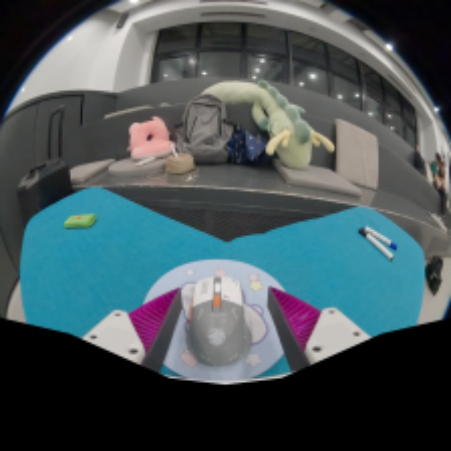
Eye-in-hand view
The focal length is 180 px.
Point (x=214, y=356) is 30 mm above the tabletop.
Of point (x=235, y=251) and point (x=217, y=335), point (x=217, y=335) is higher.
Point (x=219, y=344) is 37 mm above the tabletop.
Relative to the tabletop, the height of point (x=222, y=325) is 44 mm.
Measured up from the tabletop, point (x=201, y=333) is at 38 mm.
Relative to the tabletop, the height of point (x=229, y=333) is 41 mm.
